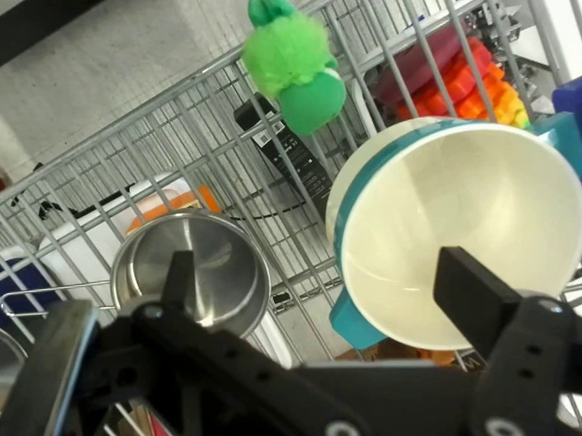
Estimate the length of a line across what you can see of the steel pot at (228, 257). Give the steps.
Real size ≈ 10.1 cm
Edges: (118, 249), (270, 284)
Size in the image = sqrt((270 - 118)^2 + (284 - 249)^2) = 156 px
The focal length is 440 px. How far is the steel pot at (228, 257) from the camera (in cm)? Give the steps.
Depth = focal length * real size / size in the image = 440 * 10.1 / 156 = 28.5 cm
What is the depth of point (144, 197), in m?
0.307
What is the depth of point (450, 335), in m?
0.247
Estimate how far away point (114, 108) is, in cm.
100.5
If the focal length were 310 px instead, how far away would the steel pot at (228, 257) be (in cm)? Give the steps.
Depth = focal length * real size / size in the image = 310 * 10.1 / 156 = 20.1 cm
